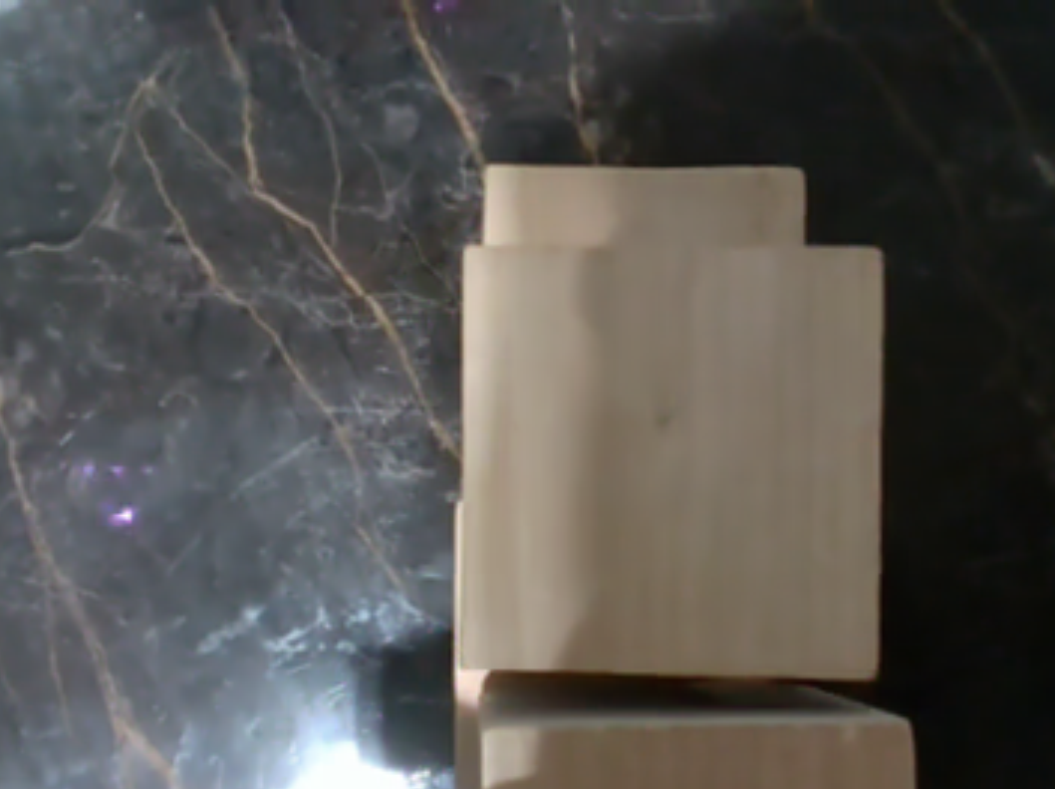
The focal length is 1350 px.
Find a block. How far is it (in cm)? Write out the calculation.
Location: (673, 363)
Edges: (669, 249), (669, 673)
Span in the image = 673 − 249 = 424 px
True span ≈ 5.9 cm
Depth = focal length × true span / span in the image = 1350 × 5.9 / 424 = 18.8 cm
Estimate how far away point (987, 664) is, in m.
0.300
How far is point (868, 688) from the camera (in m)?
0.300
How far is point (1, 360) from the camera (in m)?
0.308
